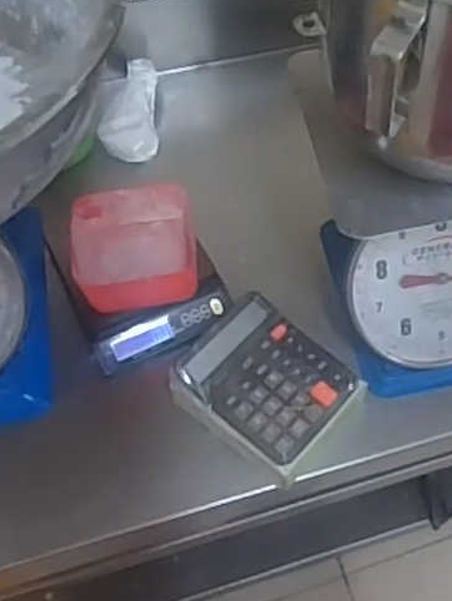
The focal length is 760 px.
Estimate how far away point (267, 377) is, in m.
0.74
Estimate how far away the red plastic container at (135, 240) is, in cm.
83.5
